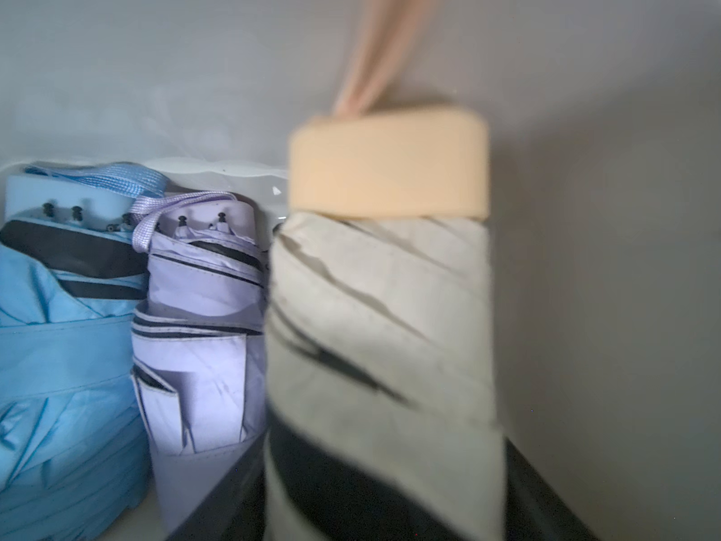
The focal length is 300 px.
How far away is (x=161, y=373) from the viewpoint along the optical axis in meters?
0.147

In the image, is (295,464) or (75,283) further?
(75,283)

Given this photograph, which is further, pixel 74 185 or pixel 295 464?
pixel 74 185

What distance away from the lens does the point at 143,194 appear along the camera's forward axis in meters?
0.165

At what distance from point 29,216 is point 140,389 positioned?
91mm

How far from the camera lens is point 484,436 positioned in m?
0.067

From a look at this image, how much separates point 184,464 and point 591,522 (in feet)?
0.568

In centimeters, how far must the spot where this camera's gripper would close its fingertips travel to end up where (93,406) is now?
14.5

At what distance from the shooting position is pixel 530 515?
0.206ft

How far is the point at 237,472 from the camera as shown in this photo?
0.077 meters

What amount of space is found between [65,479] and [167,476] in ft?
0.136

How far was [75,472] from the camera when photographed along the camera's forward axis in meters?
0.151

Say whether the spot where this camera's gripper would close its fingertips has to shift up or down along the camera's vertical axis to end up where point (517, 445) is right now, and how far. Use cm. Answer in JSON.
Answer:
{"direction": "down", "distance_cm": 2.8}

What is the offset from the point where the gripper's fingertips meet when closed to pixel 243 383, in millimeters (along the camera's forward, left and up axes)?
(54, 62, -1)

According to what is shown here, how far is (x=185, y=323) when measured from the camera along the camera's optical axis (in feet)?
0.497

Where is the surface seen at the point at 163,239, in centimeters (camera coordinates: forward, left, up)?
(16.2, 10.0, 1.5)

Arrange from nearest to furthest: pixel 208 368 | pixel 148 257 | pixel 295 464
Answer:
pixel 295 464 < pixel 208 368 < pixel 148 257

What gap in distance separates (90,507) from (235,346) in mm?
101

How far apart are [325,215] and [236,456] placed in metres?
0.132

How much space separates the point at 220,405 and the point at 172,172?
11.3cm

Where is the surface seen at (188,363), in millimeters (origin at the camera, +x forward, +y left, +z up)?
(145, 78, -40)

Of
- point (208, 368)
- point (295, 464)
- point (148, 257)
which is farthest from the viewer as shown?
point (148, 257)

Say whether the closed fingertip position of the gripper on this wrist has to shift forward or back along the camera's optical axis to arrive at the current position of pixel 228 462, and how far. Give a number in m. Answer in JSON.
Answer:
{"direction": "forward", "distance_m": 0.055}

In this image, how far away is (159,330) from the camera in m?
0.151

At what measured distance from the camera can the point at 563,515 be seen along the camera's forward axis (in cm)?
6.0

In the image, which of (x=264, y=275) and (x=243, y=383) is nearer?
(x=243, y=383)

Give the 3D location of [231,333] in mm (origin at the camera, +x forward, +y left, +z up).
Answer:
(152, 62, -28)
